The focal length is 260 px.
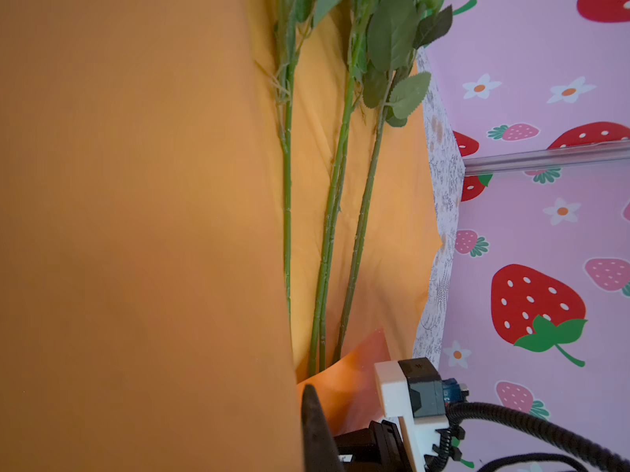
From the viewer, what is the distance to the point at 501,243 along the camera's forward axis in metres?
0.707

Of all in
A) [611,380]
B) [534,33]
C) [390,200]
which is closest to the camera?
[390,200]

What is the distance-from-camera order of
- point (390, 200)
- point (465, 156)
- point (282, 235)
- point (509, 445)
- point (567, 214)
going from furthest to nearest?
point (465, 156) > point (567, 214) > point (509, 445) > point (390, 200) > point (282, 235)

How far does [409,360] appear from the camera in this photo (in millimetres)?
223

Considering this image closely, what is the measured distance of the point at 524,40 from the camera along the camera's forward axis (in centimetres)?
44.6

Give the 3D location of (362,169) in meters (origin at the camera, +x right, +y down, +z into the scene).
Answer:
(0.052, -0.069, 0.304)

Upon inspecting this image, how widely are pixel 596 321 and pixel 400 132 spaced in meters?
0.581

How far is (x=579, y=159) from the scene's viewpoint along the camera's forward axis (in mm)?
648

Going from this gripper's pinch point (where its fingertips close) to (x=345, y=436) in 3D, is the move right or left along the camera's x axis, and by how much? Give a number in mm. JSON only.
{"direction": "right", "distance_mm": 33}

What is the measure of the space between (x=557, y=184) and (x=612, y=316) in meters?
0.291

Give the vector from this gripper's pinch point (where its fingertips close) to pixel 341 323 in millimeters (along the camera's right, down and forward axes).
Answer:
(33, 35, 194)

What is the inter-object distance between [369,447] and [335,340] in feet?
0.298

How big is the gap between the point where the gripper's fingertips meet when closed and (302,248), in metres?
0.145

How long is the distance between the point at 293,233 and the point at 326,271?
0.056m

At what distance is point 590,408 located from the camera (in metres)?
0.540

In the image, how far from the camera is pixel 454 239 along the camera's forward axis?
0.708m

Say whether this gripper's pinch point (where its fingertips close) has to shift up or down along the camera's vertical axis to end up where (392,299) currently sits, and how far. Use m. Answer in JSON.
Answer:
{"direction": "down", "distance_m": 0.032}

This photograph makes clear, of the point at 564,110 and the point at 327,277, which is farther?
the point at 564,110

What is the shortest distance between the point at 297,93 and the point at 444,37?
1.280ft

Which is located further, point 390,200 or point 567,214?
point 567,214

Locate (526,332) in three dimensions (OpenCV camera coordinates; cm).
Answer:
(48.6, 21.1, 62.8)

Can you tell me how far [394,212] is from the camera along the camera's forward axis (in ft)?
1.242

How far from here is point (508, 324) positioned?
25.65 inches

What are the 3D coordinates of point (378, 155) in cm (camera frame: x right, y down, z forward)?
(7.2, -8.6, 31.5)

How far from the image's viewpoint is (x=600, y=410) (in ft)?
1.746

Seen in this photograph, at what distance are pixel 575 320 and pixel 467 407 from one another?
59.1cm

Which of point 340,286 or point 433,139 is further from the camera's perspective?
point 433,139
